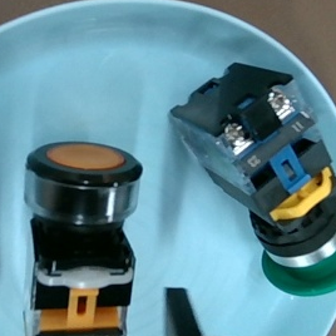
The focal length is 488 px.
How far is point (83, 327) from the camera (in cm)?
14.1
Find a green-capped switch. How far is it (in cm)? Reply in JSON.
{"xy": [277, 179], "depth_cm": 14.5}
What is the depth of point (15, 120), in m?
0.157
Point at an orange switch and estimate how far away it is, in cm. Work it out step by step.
Position in the image: (79, 236)
Endpoints: (33, 260), (135, 261)
Apparent size = sqrt((135 - 33)^2 + (261 - 260)^2) = 102 px
Physical size: about 2.8 cm
Distance = focal length * physical size / apparent size = 488 * 2.8 / 102 = 13.4 cm
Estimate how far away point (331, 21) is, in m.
0.177
